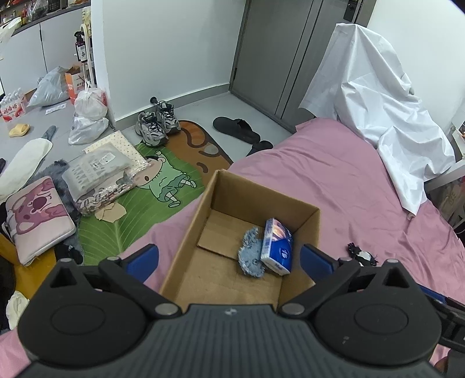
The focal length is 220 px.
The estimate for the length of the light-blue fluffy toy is sixty-five millimetres.
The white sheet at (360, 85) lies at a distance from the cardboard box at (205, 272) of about seven hundred thirteen millimetres.
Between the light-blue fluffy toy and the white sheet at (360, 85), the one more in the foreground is the light-blue fluffy toy.
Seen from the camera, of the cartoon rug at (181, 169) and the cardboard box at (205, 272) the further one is the cartoon rug.
